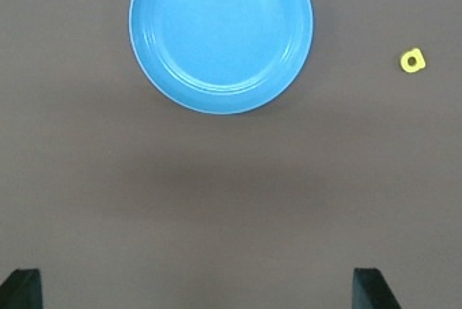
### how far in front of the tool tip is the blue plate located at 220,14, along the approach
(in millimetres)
430 millimetres.

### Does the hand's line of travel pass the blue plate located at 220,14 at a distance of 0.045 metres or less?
No

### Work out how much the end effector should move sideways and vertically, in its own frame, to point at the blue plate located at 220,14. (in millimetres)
Left: 3 millimetres, up: 98 millimetres.

